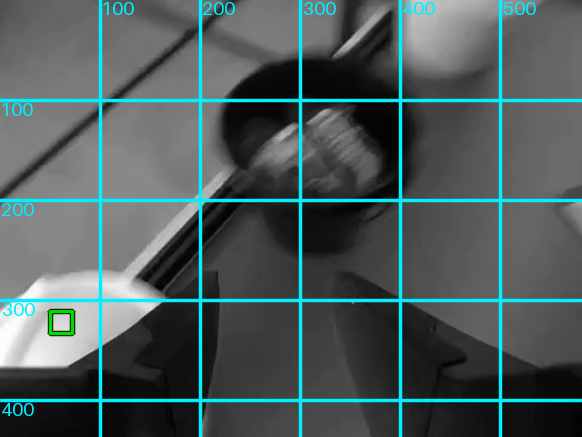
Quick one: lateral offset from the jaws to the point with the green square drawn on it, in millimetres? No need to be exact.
left 134

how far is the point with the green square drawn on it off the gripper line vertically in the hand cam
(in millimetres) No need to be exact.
down 98

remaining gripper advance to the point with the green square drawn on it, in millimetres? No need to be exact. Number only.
127

